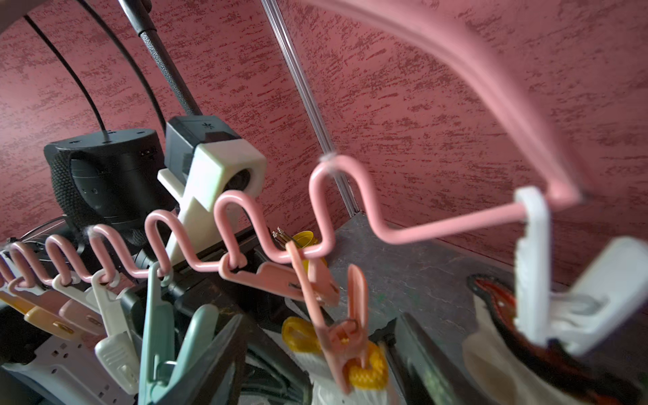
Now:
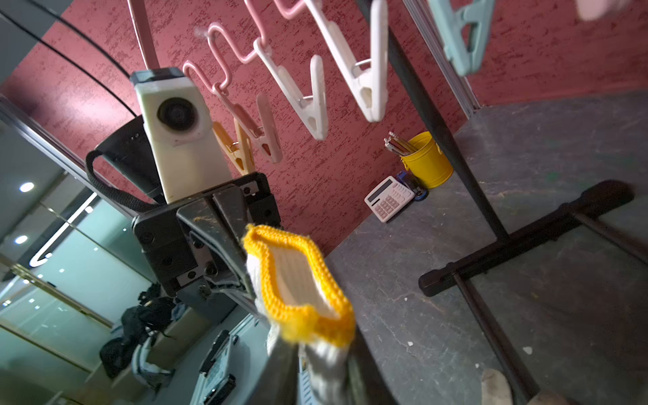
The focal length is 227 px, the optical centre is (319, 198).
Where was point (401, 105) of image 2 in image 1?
[298, 197]
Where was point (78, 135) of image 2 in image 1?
out of view
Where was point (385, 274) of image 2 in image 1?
hidden
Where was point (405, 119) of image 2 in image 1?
[301, 209]
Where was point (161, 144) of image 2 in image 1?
moved
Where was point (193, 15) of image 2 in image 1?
[90, 64]
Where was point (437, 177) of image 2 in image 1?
hidden
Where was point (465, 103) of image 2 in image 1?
[348, 205]
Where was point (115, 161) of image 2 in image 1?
moved
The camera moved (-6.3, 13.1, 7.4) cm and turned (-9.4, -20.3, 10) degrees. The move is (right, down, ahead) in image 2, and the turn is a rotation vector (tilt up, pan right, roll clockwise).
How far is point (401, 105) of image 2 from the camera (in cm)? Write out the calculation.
Same point in image 1: (298, 197)
Lens distortion: small, but non-square pixels can throw off triangulation
Estimated depth ≈ 76.3 cm
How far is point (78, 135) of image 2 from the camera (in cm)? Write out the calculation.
Same point in image 1: out of view, so can't triangulate
Estimated depth ≈ 62.8 cm
